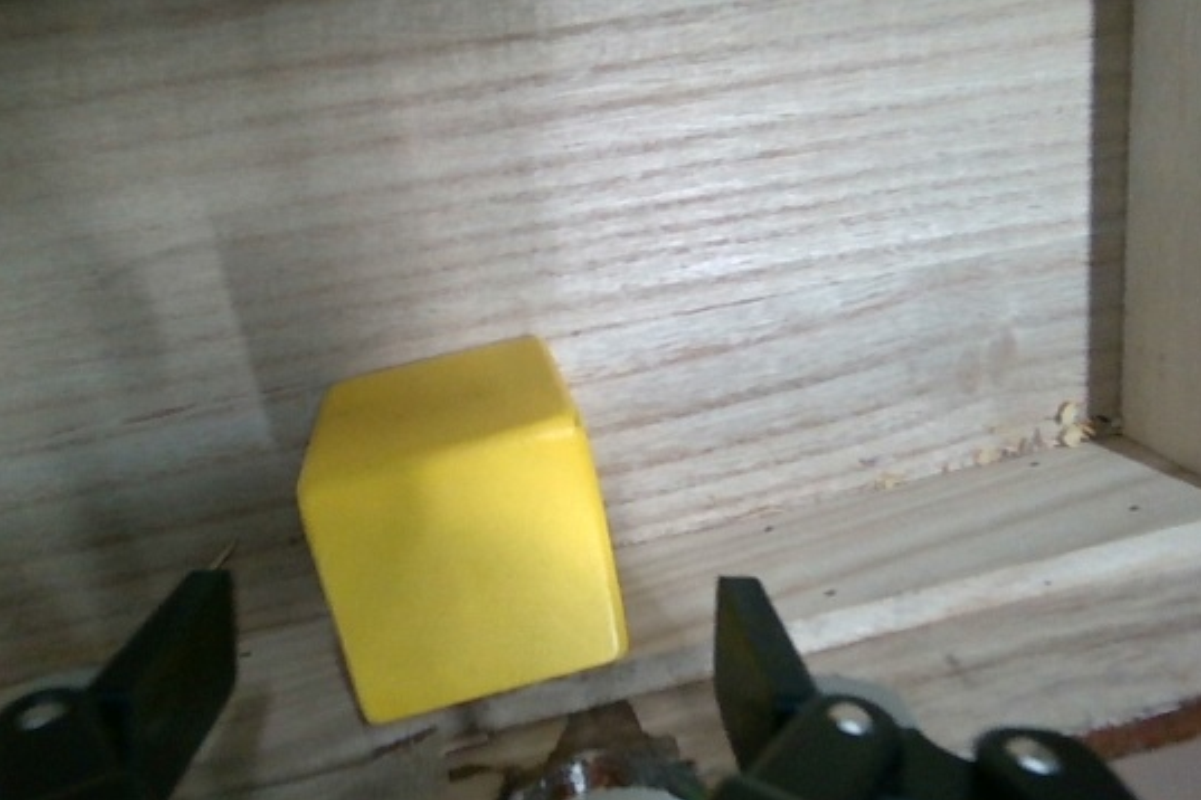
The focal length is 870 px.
The span of the yellow block from edge to edge is 5cm.
The yellow block appears at a camera distance of 14cm.
The overall length of the yellow block works out to 7cm.
